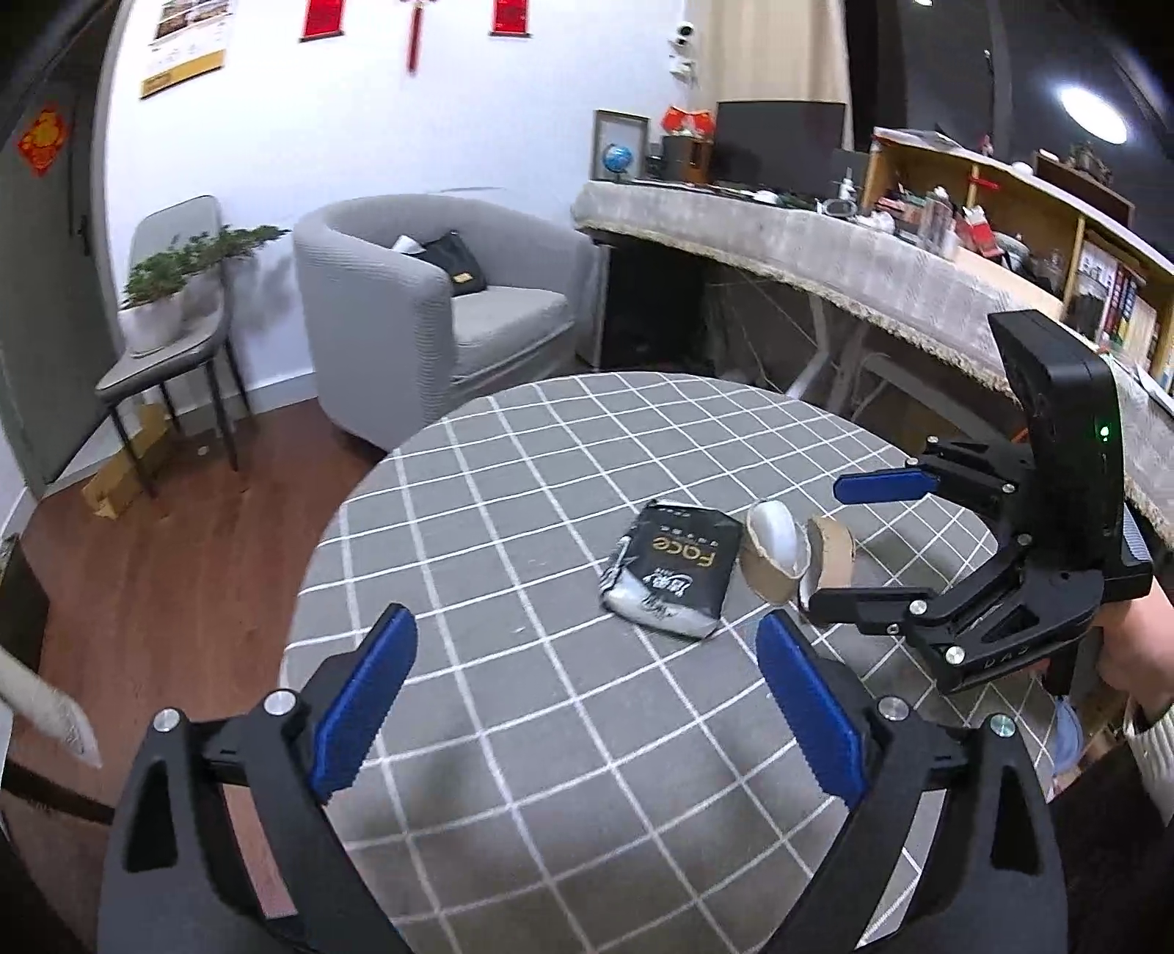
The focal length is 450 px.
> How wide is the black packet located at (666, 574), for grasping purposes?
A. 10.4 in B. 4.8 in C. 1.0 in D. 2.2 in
D.
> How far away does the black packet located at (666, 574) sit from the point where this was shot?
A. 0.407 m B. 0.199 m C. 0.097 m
B.
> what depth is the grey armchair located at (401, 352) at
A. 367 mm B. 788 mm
B.
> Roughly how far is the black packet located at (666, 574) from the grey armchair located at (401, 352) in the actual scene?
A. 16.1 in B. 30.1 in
B.
